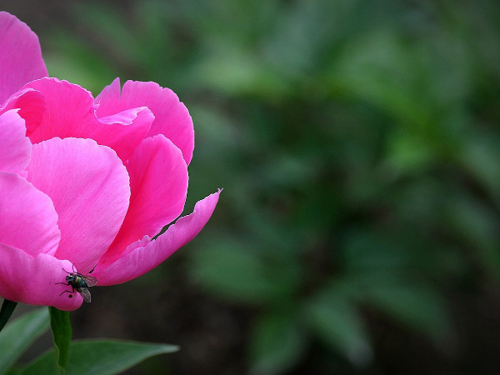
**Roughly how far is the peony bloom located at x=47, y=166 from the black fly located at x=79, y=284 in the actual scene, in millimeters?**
33

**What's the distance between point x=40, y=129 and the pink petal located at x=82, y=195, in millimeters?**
27

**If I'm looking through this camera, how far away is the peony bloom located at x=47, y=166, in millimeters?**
255

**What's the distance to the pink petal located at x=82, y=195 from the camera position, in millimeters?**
255

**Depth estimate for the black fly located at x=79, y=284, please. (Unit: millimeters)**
251

